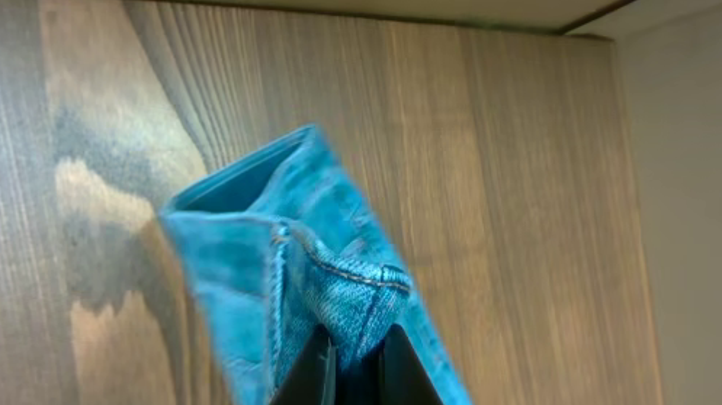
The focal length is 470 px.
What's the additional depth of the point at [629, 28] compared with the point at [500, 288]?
3.3 inches
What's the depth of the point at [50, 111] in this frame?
12.2 inches
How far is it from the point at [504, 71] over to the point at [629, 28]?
8.1 inches
